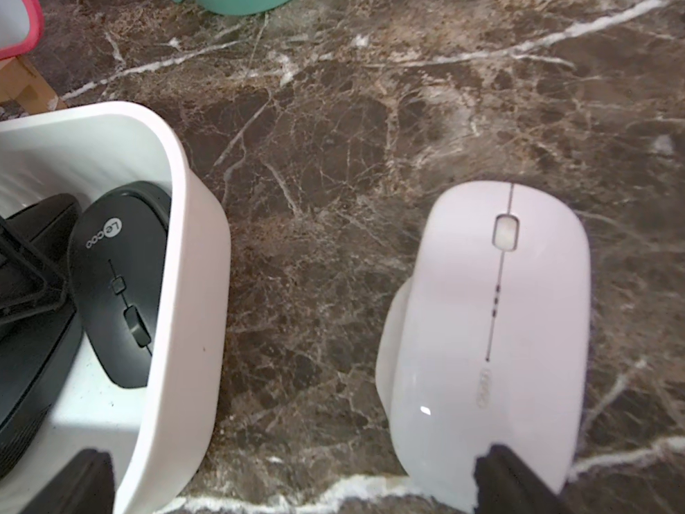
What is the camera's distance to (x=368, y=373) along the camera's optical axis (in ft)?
0.657

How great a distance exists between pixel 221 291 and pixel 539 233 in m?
0.129

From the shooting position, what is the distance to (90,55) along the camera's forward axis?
0.299m

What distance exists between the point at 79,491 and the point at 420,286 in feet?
0.400

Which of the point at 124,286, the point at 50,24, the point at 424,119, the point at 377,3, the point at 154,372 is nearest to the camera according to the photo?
the point at 154,372

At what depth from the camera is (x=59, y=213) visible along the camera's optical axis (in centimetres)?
22.2

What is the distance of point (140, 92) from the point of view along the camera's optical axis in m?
0.276

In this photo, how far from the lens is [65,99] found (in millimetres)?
293

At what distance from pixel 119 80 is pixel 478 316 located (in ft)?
0.852

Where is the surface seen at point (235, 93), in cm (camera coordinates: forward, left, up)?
(25.6, 6.2, 8.8)

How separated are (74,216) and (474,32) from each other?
221mm

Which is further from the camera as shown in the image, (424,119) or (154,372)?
(424,119)

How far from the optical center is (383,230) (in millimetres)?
214

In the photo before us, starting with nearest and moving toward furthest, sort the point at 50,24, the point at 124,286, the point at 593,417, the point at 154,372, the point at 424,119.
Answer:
the point at 154,372 < the point at 593,417 < the point at 124,286 < the point at 424,119 < the point at 50,24

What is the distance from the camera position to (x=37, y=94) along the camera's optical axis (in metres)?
0.269

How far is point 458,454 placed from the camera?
6.31 inches

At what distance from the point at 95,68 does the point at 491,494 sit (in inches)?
12.73

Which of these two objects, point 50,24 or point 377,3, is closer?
point 377,3

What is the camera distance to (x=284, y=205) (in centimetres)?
23.0

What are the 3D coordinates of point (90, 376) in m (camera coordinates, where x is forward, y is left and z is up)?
(0.229, 0.129, -0.056)

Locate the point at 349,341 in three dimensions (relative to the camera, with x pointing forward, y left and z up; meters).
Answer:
(0.205, -0.002, -0.033)

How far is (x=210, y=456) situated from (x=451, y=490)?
4.02 inches

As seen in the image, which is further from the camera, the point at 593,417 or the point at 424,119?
the point at 424,119
